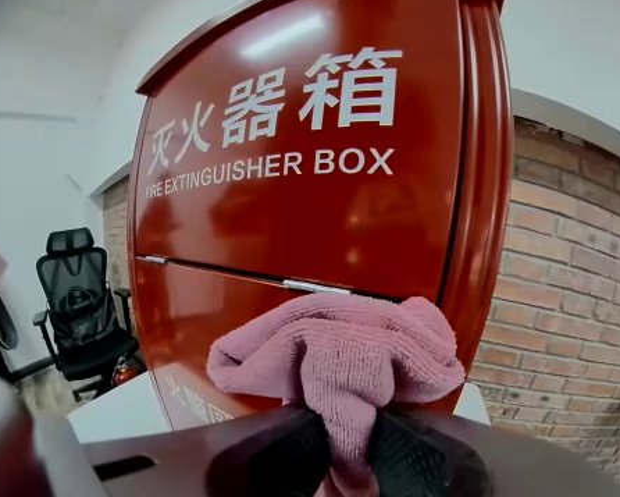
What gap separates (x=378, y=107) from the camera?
0.08 metres

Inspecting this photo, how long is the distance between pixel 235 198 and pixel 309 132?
54 millimetres

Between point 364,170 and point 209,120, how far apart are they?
117mm

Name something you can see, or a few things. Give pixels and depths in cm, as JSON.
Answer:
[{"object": "cloth", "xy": [337, 354], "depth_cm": 7.0}]

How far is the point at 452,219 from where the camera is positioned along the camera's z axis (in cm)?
7.1

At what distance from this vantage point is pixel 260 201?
4.51 inches

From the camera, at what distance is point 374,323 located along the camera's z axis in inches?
2.91

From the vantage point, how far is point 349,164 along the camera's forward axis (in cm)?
9.1

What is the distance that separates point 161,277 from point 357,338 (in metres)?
0.19

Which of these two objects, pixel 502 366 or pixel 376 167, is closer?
pixel 376 167

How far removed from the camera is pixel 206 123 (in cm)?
13.8

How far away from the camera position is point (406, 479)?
1.69 inches

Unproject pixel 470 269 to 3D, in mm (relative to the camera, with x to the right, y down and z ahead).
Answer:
(62, 6, 67)

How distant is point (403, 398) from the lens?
6.9 cm

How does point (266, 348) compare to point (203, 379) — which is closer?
point (266, 348)

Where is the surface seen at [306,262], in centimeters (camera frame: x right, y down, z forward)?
(-0.2, 0.7, 10.3)

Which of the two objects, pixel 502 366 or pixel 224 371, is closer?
pixel 224 371

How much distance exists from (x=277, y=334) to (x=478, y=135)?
0.12 metres
